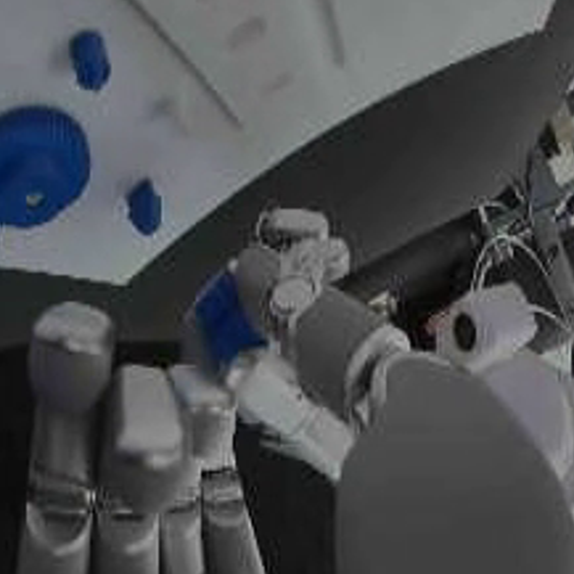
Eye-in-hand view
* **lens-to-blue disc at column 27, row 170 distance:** 13 cm
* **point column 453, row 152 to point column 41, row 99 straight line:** 38 cm
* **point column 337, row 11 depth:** 16 cm
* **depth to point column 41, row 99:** 13 cm
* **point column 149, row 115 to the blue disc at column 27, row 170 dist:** 6 cm
